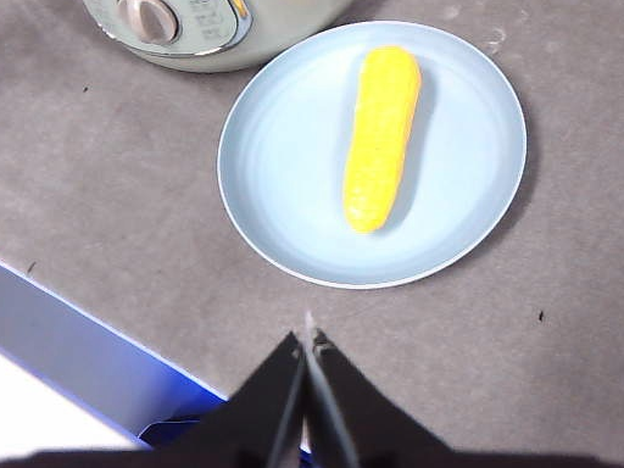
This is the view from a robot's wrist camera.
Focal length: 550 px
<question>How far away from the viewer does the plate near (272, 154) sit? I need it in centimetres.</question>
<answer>39.3 cm</answer>
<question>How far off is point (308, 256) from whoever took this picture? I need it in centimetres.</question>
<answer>35.6 cm</answer>
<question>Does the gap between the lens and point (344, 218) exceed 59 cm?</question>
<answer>No</answer>
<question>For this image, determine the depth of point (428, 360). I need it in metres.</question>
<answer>0.322 m</answer>
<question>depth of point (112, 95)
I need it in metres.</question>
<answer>0.455 m</answer>
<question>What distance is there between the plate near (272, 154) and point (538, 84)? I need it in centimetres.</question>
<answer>18.9 cm</answer>
